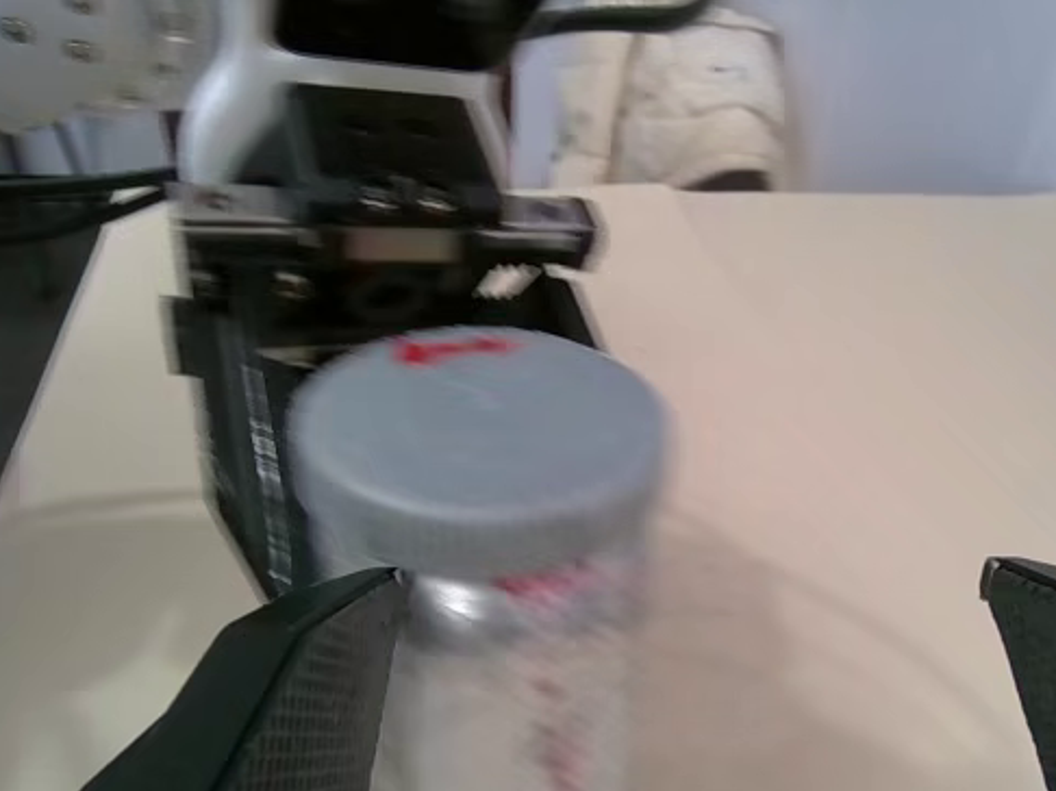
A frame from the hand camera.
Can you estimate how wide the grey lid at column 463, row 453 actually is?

Approximately 50mm

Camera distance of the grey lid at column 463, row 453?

Approximately 111mm

